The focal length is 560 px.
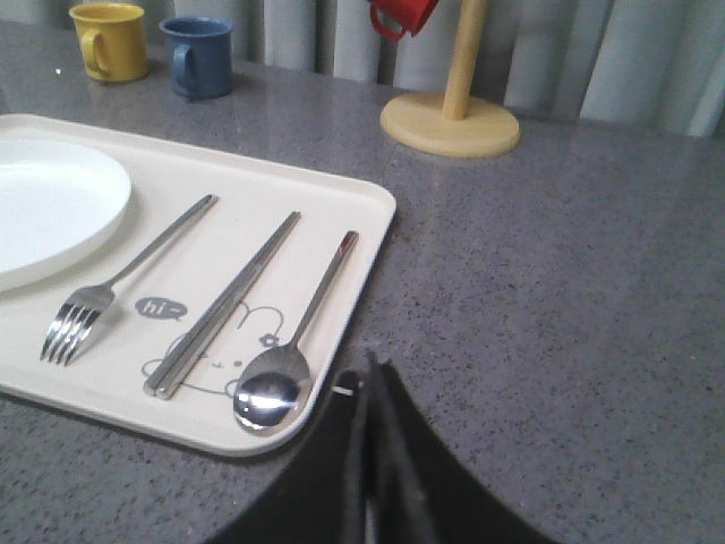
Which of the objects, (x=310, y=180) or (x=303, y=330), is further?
(x=310, y=180)

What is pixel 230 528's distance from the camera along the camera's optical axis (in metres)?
0.064

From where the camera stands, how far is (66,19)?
0.784 m

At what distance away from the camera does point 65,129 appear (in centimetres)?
50.7

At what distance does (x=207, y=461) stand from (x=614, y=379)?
0.741ft

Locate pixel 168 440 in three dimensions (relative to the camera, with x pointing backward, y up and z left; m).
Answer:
(-0.267, -0.086, 0.091)

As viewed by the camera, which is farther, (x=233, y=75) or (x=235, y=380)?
(x=233, y=75)

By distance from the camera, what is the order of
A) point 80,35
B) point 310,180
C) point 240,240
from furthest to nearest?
point 80,35, point 310,180, point 240,240

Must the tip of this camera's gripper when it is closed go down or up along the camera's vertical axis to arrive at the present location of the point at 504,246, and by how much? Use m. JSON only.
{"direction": "up", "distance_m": 0.041}

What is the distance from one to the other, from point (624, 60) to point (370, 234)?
1.316ft

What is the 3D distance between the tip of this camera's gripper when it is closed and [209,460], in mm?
172

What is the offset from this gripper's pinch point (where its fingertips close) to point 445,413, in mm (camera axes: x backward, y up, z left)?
(-176, -49, -42)

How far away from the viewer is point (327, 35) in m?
0.705

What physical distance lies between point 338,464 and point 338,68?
27.21 inches

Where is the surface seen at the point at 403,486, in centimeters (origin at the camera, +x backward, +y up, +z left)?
(-7.2, -2.9, -0.6)

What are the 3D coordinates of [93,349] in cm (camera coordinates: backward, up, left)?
(-30.7, -4.9, 14.5)

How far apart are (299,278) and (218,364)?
88 mm

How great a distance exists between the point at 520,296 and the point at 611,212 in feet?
0.534

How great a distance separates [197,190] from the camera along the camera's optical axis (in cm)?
45.0

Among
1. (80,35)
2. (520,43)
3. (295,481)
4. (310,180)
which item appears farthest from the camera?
(520,43)

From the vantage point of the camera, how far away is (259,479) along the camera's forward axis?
0.833 feet

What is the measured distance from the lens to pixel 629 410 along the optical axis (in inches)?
11.94

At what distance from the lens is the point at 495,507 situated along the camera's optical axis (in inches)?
2.65

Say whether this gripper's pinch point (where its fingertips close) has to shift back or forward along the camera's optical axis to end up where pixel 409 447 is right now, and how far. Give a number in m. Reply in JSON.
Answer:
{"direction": "back", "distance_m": 0.034}

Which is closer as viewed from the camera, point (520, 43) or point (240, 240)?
point (240, 240)

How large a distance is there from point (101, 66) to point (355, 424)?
64.0cm

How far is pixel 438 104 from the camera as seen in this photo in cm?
62.2
